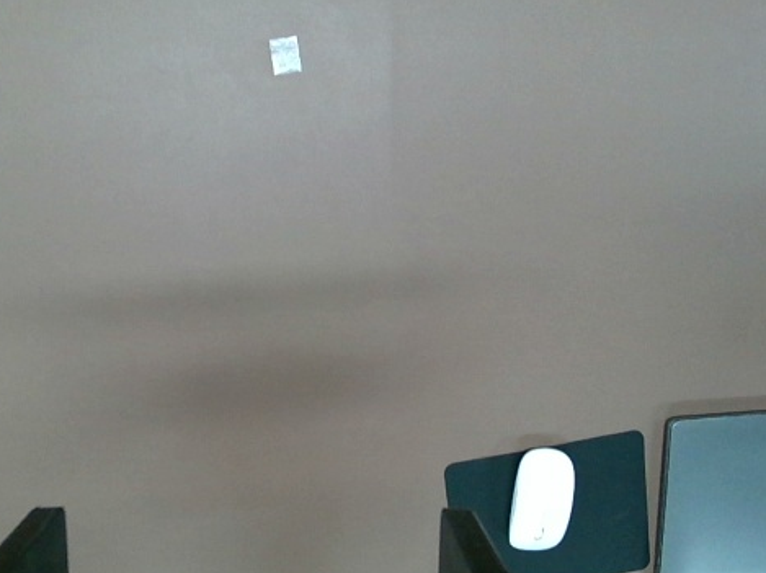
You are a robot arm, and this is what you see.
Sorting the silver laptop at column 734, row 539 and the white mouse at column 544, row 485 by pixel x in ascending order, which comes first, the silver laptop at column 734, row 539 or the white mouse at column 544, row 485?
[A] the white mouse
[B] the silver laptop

[A] the white mouse

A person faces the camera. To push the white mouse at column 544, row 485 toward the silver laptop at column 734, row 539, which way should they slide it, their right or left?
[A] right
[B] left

[B] left

